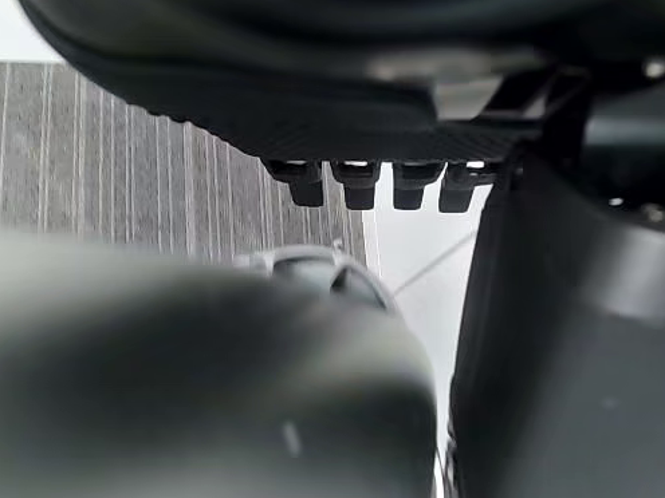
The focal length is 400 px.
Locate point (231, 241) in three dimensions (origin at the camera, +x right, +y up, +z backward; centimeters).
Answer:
(-16.1, 1.0, -67.7)

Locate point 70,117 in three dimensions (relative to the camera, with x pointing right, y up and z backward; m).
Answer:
(-0.420, 0.210, -0.727)

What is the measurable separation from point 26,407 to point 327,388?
60 mm

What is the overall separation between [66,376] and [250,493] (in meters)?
0.056

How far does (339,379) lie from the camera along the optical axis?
105mm

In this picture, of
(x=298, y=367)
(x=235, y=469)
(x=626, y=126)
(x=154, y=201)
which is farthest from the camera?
(x=154, y=201)

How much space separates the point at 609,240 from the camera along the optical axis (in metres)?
0.033

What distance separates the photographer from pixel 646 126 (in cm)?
3.6

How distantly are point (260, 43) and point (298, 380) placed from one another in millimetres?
76

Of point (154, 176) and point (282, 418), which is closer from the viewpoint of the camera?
point (282, 418)

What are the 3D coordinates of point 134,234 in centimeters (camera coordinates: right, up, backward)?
(-30.0, 1.9, -66.2)

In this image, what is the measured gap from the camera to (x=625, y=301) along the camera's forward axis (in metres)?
0.033

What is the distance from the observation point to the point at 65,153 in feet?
2.297

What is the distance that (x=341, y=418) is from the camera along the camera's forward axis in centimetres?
8.9

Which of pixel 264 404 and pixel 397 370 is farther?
pixel 397 370

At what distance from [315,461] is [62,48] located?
77 millimetres

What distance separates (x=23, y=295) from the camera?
17.8cm

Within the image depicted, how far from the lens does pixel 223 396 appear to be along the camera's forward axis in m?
0.088

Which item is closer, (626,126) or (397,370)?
(626,126)

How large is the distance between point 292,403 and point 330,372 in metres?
0.019

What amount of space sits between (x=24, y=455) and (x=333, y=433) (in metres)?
0.053

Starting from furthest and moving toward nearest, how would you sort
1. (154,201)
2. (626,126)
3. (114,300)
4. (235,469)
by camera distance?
(154,201) > (114,300) > (235,469) > (626,126)

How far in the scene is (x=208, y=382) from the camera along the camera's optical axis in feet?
0.306
